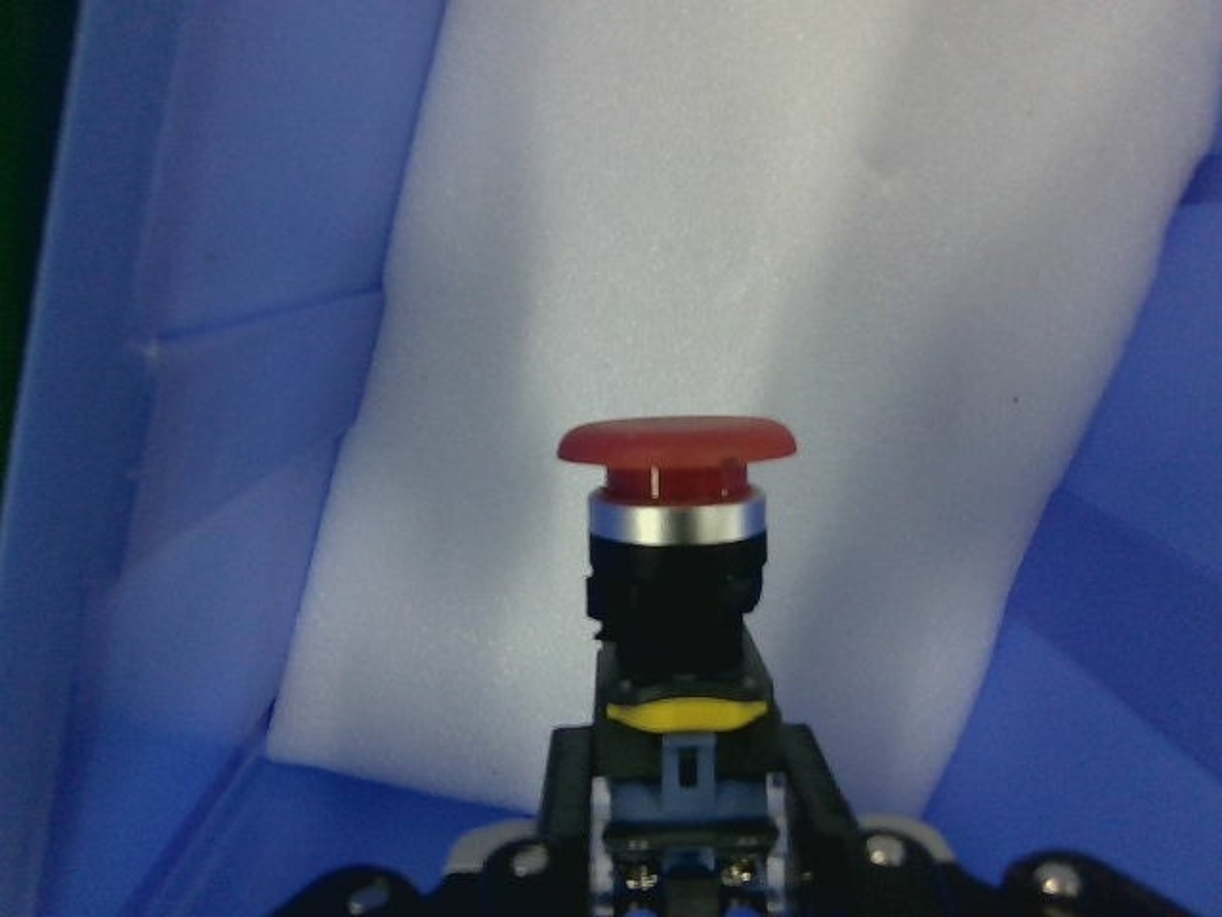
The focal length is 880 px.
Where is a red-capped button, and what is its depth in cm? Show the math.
Pixel: (659, 459)
Opposite edges: (566, 460), (766, 460)
Size in the image = 766 - 566 = 200 px
Actual size ≈ 3.4 cm
Depth = focal length · actual size / size in the image = 880 · 3.4 / 200 = 15.0 cm
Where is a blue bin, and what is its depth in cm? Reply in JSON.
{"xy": [231, 163], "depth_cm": 11.9}
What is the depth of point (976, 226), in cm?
21.6
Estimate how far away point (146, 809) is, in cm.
15.8
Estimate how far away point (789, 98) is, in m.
0.207
